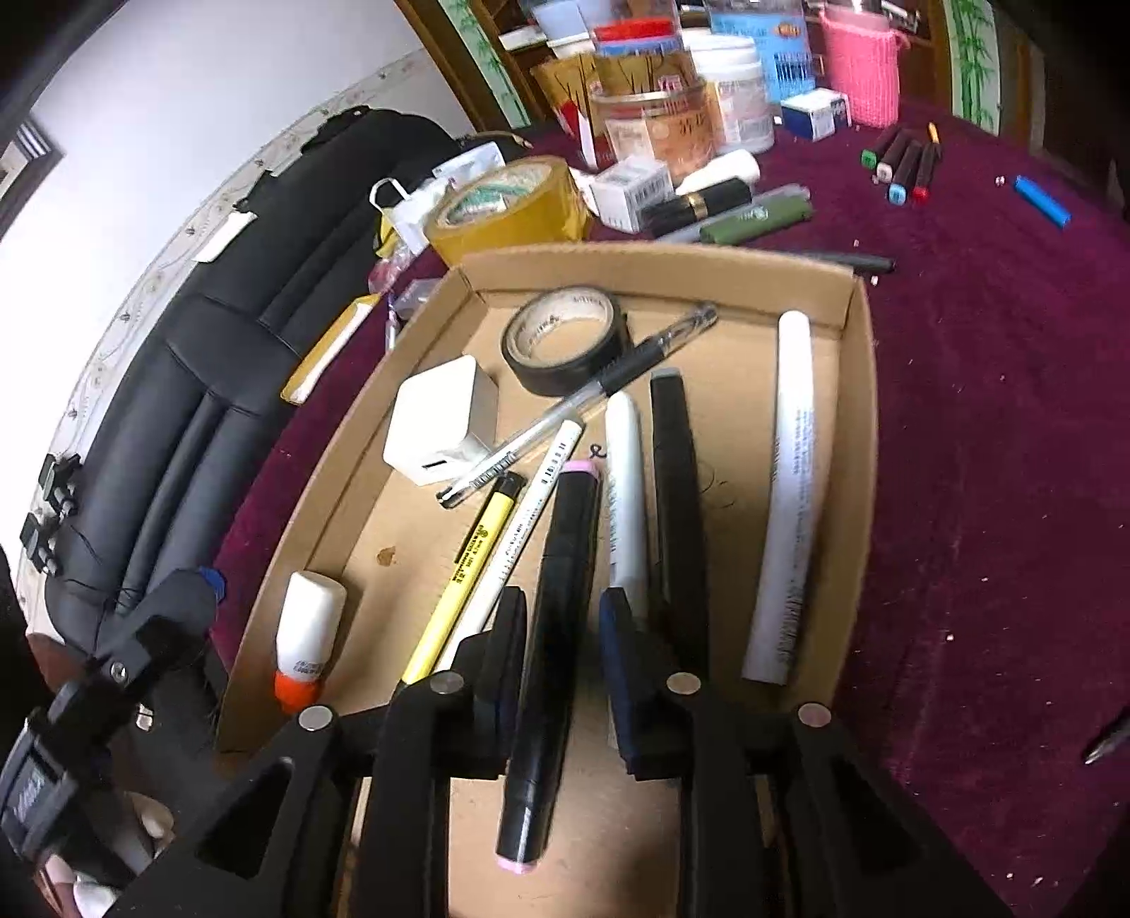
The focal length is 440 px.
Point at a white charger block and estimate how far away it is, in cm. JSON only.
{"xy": [445, 412], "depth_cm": 18.2}
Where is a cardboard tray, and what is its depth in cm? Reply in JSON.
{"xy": [362, 527], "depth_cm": 20.4}
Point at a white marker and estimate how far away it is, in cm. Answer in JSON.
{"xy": [770, 645], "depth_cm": 11.0}
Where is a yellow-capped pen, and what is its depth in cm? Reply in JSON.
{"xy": [484, 534], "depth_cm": 16.5}
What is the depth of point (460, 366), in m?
0.19
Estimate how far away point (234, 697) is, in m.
0.15
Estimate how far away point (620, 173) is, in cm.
22.9
